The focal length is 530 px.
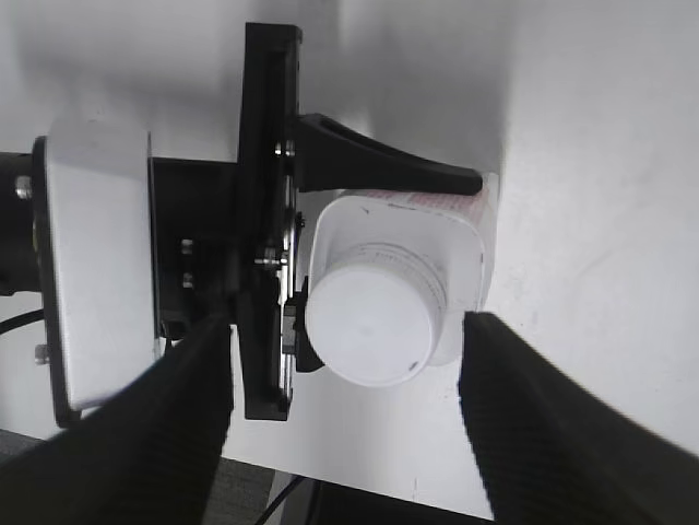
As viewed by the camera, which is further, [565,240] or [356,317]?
[565,240]

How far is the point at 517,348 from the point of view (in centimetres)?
9.9

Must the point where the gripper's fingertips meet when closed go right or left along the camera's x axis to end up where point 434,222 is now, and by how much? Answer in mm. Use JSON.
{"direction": "right", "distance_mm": 28}

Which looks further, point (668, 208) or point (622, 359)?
point (622, 359)

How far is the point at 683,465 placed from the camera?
0.07 metres

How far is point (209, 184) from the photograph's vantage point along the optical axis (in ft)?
0.62

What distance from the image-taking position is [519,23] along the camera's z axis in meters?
0.22

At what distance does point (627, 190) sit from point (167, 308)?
0.20m

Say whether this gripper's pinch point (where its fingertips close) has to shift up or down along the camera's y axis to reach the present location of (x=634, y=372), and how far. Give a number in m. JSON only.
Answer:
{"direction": "down", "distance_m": 0.038}

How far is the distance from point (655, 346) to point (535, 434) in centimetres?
21.3

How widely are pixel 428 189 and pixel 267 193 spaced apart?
0.06m

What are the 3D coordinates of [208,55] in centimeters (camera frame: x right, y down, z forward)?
(-7.2, -9.3, 26.8)

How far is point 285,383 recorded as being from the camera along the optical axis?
9.28 inches

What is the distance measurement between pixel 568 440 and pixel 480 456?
0.04m

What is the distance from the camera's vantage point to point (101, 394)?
0.14 m

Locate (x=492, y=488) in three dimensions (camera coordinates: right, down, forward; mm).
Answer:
(26, 46, 102)

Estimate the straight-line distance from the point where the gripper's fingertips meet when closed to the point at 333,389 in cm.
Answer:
21.3

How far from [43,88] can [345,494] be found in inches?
12.44

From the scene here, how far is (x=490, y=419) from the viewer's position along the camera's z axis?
100mm

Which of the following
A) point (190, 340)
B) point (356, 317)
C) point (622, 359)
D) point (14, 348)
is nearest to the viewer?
point (190, 340)

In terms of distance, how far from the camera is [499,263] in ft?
0.86

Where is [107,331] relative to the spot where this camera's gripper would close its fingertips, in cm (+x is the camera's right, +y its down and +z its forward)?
(-6.0, -0.3, 1.5)

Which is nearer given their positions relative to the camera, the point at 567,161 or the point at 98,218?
the point at 98,218

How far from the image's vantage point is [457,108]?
0.793 feet

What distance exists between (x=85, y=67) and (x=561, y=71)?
242mm

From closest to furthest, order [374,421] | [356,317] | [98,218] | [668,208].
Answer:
[98,218], [356,317], [668,208], [374,421]

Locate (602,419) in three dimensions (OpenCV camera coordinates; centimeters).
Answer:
(3.6, 2.5, 7.8)
